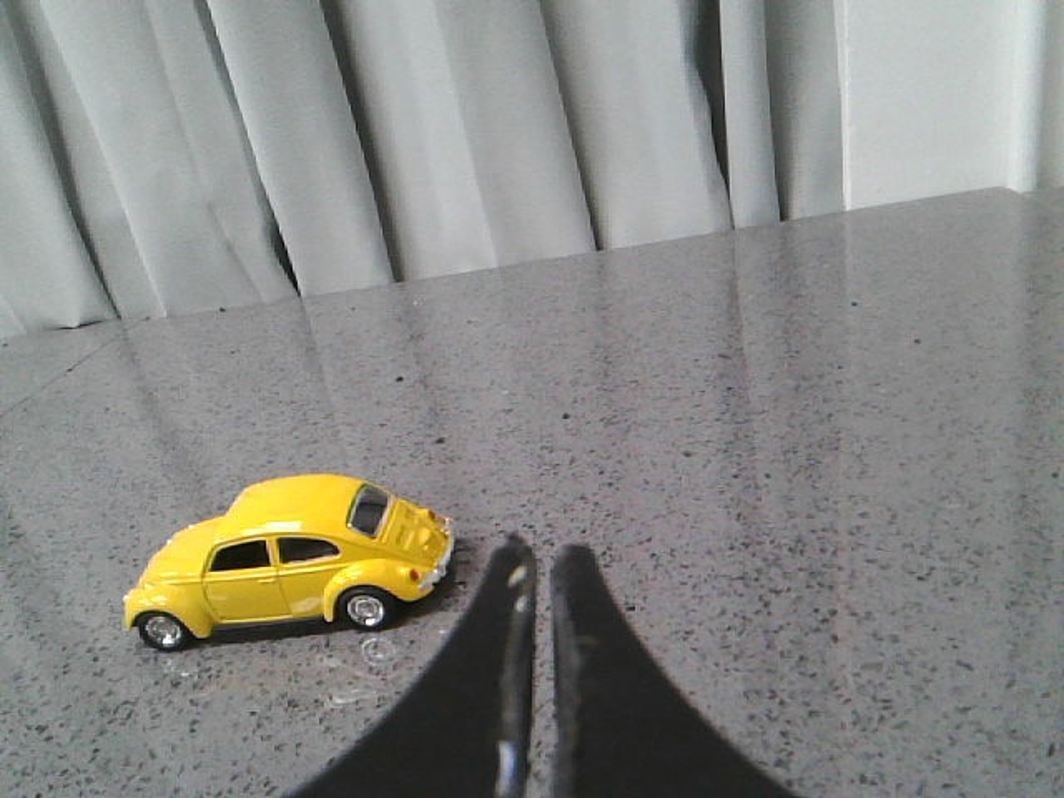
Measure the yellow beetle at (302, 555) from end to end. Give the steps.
Real size ≈ 10.3 cm
Edges: (143, 572), (452, 540)
Apparent size = √((452 - 143)² + (572 - 540)²) = 311 px
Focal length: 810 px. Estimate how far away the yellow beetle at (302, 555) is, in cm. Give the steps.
Depth = focal length · real size / apparent size = 810 · 10.3 / 311 = 26.8 cm
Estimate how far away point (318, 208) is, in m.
0.635
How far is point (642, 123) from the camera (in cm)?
60.7
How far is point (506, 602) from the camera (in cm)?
9.5
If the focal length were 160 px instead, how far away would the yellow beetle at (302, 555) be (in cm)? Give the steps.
Depth = focal length · real size / apparent size = 160 · 10.3 / 311 = 5.3 cm
